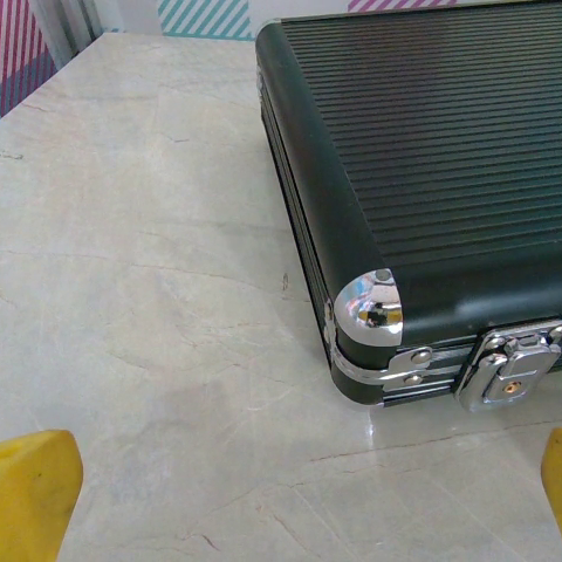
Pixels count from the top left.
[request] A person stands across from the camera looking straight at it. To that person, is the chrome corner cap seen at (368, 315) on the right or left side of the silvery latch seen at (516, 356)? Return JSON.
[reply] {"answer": "right"}
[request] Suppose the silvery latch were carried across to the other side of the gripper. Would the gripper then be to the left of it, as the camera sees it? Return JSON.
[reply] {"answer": "no"}
